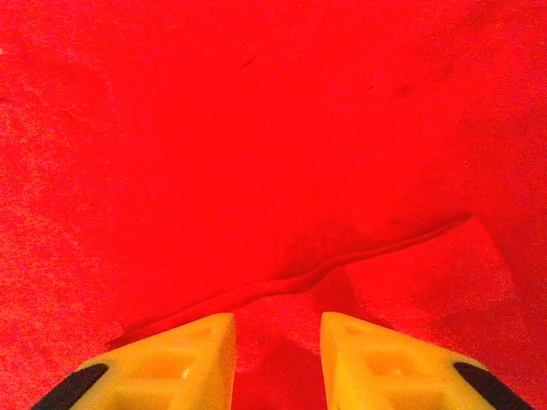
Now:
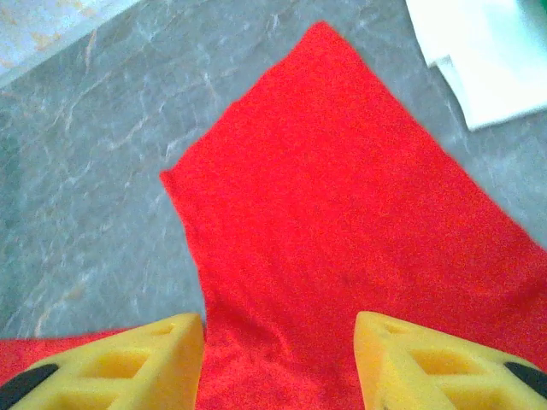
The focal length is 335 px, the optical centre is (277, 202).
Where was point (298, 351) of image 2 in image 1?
[162, 148]
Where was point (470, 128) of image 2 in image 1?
out of view
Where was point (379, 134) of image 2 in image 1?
out of view
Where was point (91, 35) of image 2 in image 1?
out of view
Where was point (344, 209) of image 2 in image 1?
out of view
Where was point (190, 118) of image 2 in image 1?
out of view
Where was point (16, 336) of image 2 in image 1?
out of view
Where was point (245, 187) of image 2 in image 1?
out of view
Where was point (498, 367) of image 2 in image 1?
on the gripper
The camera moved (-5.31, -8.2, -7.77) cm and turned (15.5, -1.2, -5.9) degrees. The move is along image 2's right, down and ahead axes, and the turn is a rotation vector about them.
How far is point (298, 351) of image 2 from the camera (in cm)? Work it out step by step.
Same point in image 1: (162, 148)
Lens distortion: small
With the camera's turn undone = (162, 148) rotated by (-15.5, 1.2, 5.9) degrees = (172, 228)
Parallax in x = 172 - 298 = -126 px
Pixels from centre = 172 - 277 = -105 px
Depth = (focal length * move right - pixels from centre * move ahead) / parallax = (335 * (-5.31) - (-105) * (-7.77)) / (-126) = (-1778.85 - 815.85) / (-126) = -2594.7 / (-126) = 20.6 cm
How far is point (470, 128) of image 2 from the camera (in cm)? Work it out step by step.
Same point in image 1: out of view, so can't triangulate
Estimated depth ~ 17.7 cm
